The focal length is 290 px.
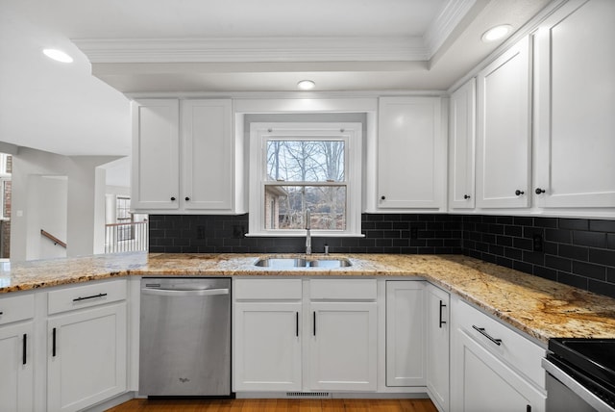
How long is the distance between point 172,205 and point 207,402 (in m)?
1.46

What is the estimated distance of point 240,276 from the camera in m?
1.97

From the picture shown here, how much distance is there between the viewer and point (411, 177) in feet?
7.63

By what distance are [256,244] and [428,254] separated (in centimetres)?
156

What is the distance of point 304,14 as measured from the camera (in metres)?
1.77

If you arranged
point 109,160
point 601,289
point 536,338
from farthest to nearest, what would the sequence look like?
point 109,160
point 601,289
point 536,338

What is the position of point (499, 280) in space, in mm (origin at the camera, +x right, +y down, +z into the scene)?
(1122, 436, 1711)

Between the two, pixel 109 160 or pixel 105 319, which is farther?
pixel 109 160

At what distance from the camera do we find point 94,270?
191 centimetres

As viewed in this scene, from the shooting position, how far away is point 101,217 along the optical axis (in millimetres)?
6590

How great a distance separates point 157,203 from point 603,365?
261 cm

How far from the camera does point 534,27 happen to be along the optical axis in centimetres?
142

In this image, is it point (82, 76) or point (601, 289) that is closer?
point (601, 289)

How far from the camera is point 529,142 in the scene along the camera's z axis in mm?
1455

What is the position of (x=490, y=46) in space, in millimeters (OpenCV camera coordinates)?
(1068, -928, 1705)

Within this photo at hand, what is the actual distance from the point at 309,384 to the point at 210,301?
2.85ft

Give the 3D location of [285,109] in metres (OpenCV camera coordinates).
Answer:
(-0.18, -0.80, 2.41)

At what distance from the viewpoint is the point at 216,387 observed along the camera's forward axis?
1970 millimetres

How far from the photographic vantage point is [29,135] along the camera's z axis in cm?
457

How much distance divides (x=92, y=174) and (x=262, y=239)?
221 inches

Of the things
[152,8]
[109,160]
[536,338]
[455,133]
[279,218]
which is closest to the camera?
[536,338]

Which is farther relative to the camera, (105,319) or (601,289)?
(105,319)

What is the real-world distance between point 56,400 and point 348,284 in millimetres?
1863
